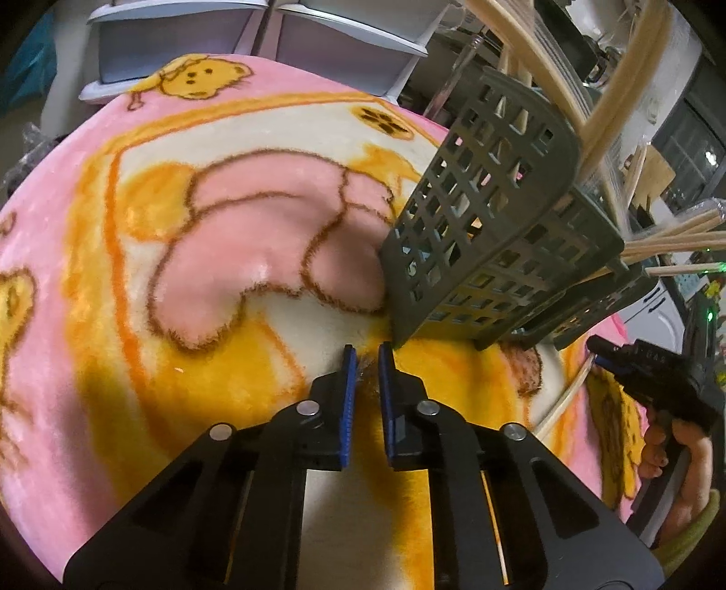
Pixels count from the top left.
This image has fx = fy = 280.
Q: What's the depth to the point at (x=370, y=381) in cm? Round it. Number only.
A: 12
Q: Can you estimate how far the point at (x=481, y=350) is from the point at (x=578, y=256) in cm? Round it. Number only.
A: 8
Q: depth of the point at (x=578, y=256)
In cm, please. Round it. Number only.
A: 9
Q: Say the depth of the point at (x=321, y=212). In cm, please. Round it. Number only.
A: 17
